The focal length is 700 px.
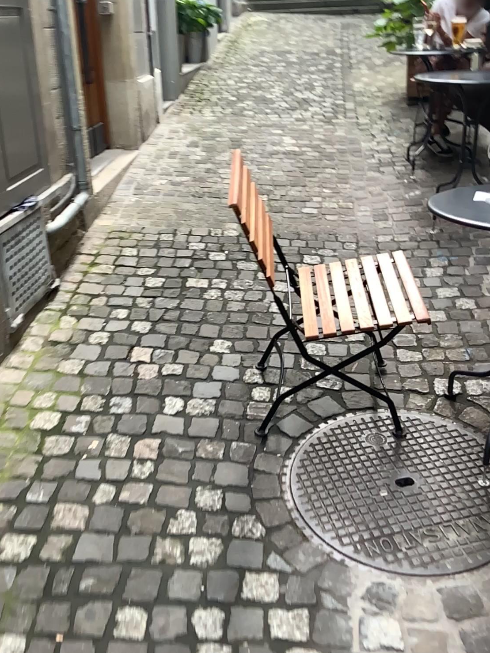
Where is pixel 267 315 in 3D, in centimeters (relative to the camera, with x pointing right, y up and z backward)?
(10, 5, -299)

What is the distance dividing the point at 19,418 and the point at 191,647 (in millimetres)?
1043

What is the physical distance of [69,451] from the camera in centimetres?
225

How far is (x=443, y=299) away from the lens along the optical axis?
3051mm

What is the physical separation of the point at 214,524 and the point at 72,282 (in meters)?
1.61

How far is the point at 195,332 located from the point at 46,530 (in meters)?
1.12

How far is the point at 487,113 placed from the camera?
4.36 m

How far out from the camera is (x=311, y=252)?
3636 millimetres

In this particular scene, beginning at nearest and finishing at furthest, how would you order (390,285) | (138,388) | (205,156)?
(390,285) < (138,388) < (205,156)

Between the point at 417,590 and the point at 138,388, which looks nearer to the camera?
the point at 417,590

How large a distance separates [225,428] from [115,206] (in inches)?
83.9

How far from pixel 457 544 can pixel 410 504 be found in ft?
0.58

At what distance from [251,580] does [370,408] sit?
32.5 inches

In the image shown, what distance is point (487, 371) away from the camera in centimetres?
257

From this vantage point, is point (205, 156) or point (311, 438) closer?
point (311, 438)

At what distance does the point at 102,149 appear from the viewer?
491 cm

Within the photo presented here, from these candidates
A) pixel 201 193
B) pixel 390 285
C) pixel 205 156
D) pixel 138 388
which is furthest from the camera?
pixel 205 156

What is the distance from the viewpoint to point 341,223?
3936 millimetres

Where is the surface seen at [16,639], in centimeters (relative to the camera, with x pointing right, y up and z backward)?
(-53, -73, -167)

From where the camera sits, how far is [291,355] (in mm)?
2692

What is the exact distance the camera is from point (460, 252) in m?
3.49

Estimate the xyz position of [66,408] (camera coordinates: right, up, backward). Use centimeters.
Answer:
(-62, -28, -244)
